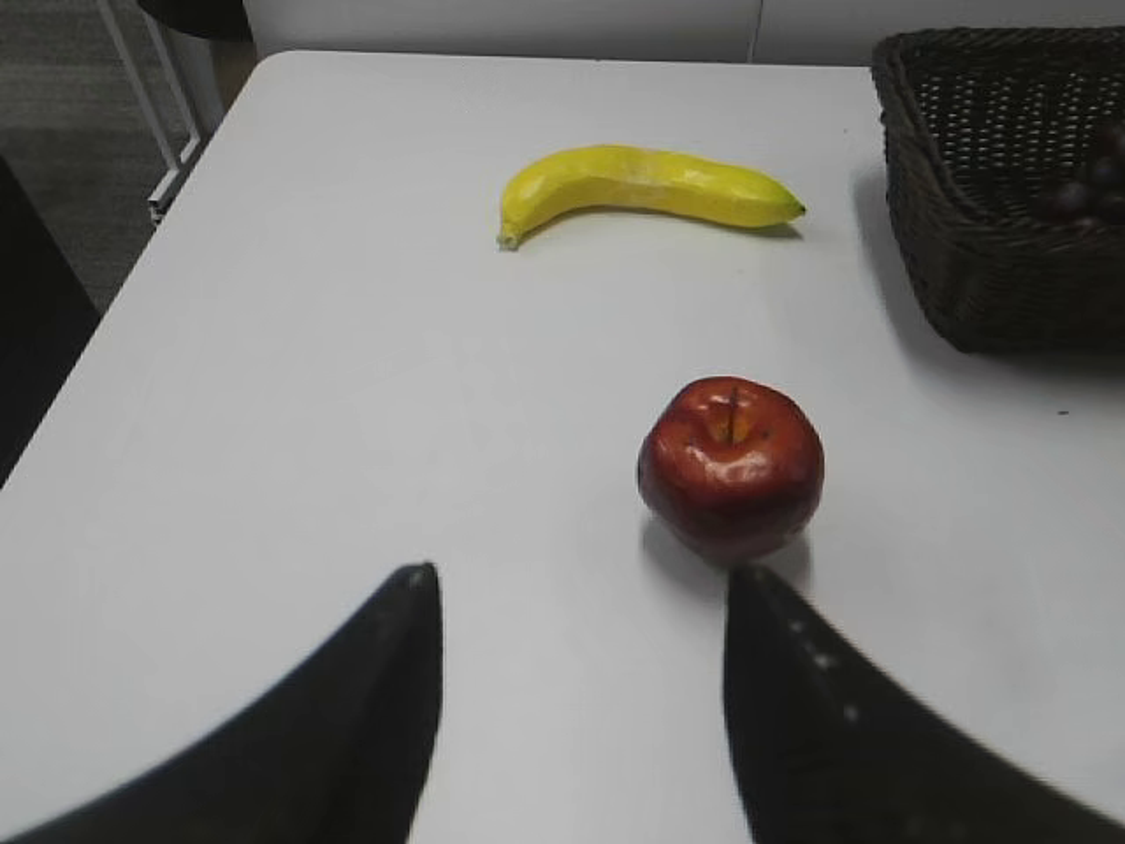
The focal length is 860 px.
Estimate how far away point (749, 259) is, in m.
0.495
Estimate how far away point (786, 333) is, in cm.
45.6
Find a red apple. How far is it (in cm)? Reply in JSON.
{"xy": [728, 466], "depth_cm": 32.0}
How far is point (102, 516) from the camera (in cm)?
39.0
